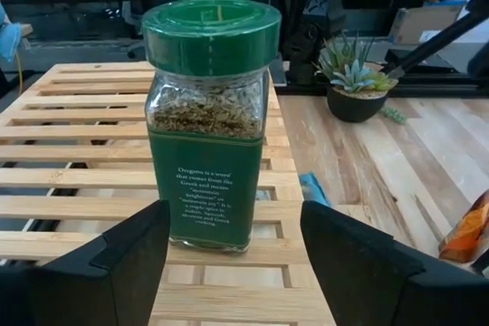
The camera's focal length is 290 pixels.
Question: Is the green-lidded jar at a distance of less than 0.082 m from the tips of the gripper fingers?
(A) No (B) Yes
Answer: B

